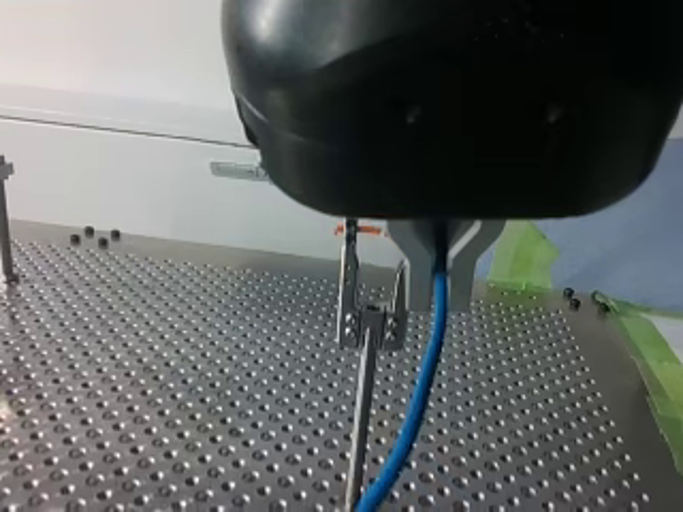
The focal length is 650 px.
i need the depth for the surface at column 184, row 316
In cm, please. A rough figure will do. 56 cm.
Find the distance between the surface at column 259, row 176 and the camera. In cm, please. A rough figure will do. 118 cm.
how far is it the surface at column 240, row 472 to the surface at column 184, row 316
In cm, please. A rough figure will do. 22 cm.
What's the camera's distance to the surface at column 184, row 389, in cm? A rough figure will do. 45 cm.
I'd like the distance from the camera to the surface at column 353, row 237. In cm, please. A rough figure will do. 29 cm.
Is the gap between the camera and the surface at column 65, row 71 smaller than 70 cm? No.
